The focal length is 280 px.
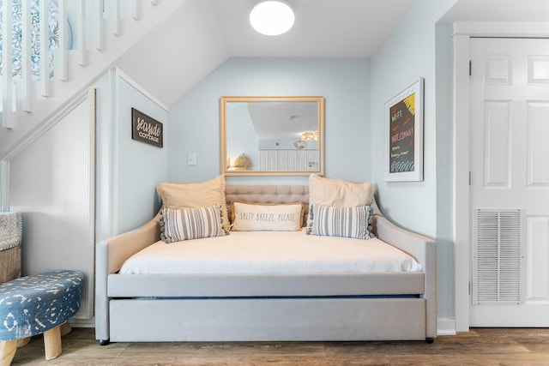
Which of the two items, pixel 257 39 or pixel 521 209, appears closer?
pixel 521 209

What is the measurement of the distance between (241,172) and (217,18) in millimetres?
1284

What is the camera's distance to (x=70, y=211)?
1.78 m

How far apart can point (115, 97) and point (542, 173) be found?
279cm

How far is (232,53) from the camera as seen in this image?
259cm

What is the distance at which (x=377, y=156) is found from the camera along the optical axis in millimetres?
2582

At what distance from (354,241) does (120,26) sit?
211 cm

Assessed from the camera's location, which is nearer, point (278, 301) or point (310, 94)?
point (278, 301)

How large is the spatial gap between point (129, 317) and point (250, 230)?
1126 mm

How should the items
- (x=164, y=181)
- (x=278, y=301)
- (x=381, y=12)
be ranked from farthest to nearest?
(x=164, y=181)
(x=381, y=12)
(x=278, y=301)

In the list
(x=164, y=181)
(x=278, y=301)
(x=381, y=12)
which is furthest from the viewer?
(x=164, y=181)

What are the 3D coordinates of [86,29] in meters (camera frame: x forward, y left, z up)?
(1.79, 1.21, 0.99)

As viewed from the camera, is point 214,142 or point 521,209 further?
point 214,142

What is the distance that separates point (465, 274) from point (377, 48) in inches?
77.3

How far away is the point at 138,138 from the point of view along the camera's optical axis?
209 cm

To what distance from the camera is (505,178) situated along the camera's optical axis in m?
1.78

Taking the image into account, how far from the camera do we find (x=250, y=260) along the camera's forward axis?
162 cm

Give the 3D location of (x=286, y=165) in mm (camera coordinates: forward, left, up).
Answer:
(2691, -120, 165)

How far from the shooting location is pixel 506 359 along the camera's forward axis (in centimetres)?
150

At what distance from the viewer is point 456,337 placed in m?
1.69

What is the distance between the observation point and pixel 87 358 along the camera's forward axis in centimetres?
150

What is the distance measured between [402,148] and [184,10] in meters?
1.81

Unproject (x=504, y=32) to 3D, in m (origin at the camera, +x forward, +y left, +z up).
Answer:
(1.74, -1.44, 0.94)
